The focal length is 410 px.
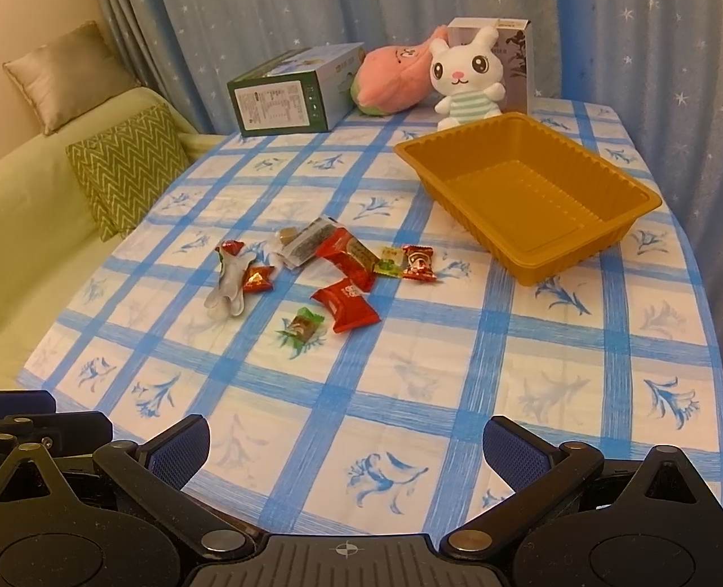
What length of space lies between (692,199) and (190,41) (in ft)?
5.240

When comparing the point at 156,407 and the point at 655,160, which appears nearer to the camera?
the point at 156,407

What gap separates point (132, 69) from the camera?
138.2 cm

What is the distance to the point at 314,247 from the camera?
1.565ft

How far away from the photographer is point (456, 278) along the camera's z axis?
1.400ft

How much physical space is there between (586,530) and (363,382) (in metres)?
0.307

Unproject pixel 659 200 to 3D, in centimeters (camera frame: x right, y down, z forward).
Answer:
(31.8, -10.4, 36.2)

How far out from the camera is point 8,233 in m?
1.021

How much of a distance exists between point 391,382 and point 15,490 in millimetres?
312

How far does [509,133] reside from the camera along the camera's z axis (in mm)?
551

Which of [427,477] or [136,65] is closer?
[427,477]

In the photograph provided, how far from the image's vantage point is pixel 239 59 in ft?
4.046

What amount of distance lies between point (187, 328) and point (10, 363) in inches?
39.90

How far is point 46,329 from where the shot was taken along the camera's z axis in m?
1.017

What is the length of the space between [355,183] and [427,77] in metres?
0.290

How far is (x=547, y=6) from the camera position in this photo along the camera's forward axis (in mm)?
641

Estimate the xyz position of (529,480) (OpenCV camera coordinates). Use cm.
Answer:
(4.4, 4.8, 9.5)

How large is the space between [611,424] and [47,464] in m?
0.348

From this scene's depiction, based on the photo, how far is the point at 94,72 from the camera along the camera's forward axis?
1.210 metres

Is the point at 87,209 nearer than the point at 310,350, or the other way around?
the point at 310,350

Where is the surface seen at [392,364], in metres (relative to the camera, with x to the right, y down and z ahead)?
(0.027, 0.062, 0.364)

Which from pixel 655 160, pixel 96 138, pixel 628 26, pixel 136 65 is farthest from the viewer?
pixel 136 65

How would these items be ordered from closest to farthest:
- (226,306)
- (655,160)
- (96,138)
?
(226,306) → (655,160) → (96,138)
